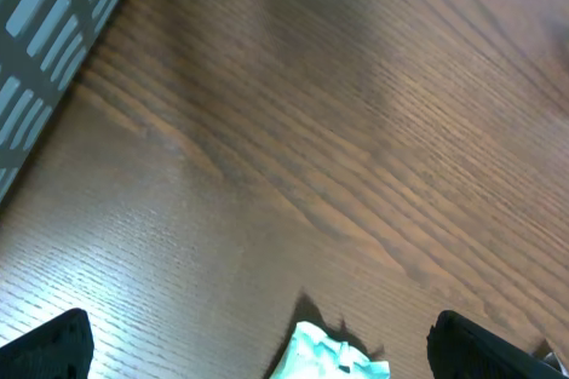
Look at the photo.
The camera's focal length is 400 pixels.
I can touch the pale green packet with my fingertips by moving five centimetres to the right, sixteen centimetres down and eleven centimetres forward.
